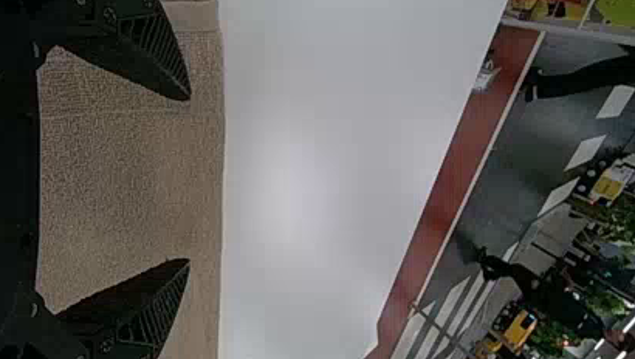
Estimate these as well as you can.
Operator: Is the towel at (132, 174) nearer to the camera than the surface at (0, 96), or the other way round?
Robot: the surface at (0, 96)
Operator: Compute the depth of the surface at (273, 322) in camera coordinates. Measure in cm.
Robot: 45 cm
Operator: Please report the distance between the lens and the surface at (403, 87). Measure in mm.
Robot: 384 mm
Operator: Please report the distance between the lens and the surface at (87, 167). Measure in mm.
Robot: 206 mm
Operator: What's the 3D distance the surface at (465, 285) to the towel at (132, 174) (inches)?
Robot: 199 in
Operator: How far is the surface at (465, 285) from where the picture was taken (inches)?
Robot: 180 in
